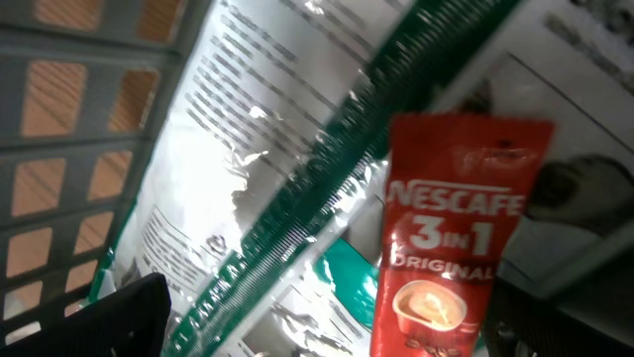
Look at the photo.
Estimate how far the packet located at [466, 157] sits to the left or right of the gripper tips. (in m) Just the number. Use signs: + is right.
+0.036

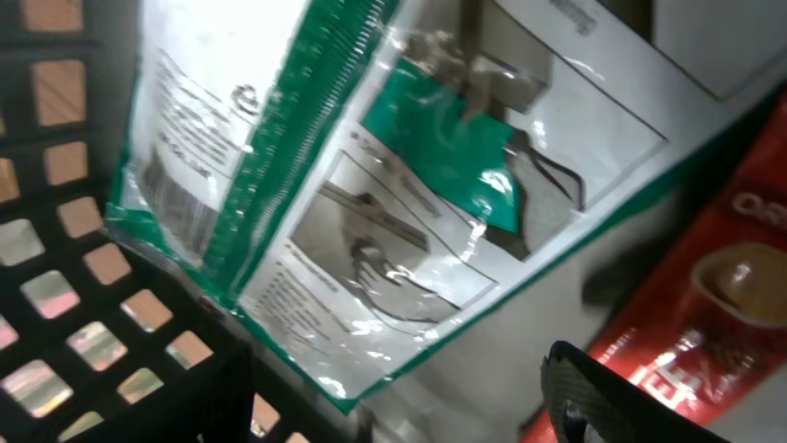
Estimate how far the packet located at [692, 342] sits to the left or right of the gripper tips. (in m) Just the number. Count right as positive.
+0.064

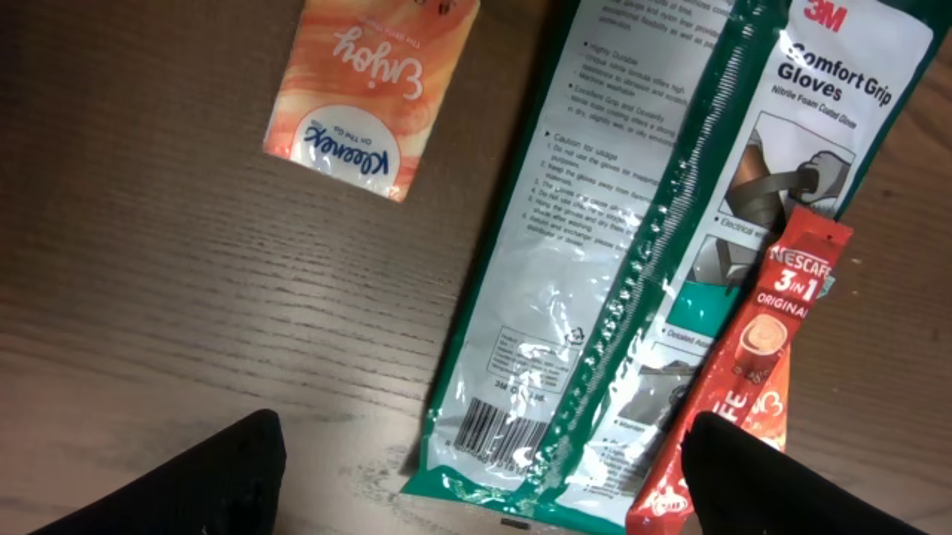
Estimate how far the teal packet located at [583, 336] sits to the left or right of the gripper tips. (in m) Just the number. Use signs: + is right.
+0.044

